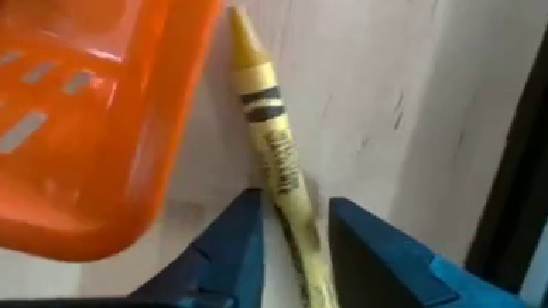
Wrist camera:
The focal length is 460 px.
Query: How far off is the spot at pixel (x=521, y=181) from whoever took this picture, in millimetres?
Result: 102 mm or so.
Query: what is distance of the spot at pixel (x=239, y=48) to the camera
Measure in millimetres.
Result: About 85 mm.
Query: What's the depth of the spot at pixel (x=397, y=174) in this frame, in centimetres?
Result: Its depth is about 9.9 cm.
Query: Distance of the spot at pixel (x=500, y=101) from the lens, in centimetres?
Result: It's 9.7 cm away.
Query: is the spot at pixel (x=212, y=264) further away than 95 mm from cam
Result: No.
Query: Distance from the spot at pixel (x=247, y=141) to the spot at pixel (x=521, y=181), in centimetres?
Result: About 6.1 cm.
